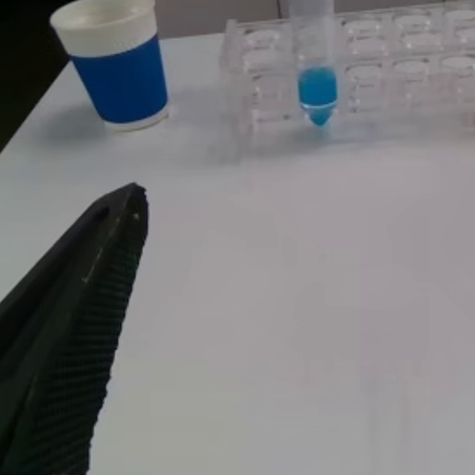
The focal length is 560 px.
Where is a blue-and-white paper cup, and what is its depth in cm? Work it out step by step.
Position in the image: (115, 63)
Opposite edges: (75, 67), (161, 55)
Span in pixels = sqrt((161 - 75)^2 + (67 - 55)^2) = 87 px
True span ≈ 6.5 cm
Distance = focal length * true span / span in pixels = 560 * 6.5 / 87 = 41.8 cm
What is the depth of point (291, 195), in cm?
37.5
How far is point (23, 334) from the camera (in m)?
0.080
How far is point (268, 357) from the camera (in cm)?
27.7
